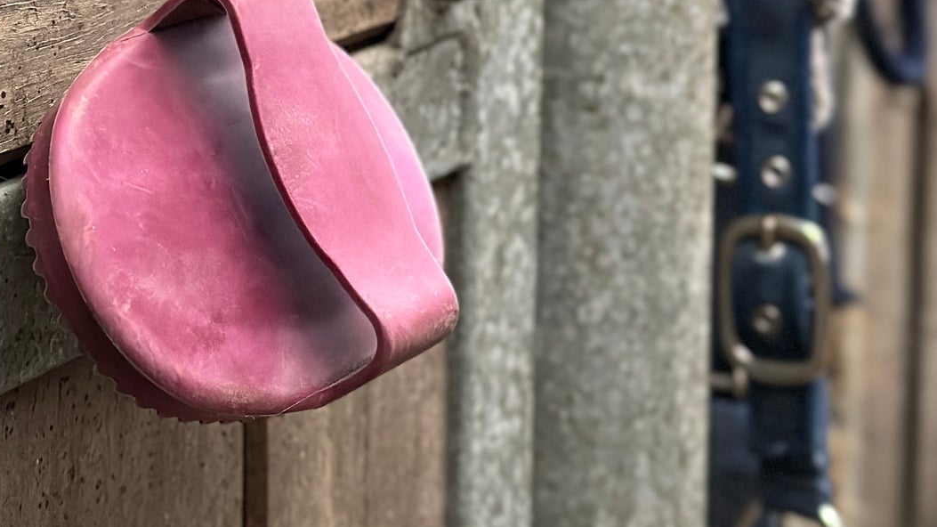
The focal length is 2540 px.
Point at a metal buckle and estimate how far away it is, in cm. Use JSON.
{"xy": [820, 298], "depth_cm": 107.1}
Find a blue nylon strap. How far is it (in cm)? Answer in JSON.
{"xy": [775, 64], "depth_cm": 107.3}
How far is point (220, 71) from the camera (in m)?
0.661
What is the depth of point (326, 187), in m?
0.640
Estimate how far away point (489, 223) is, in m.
0.878
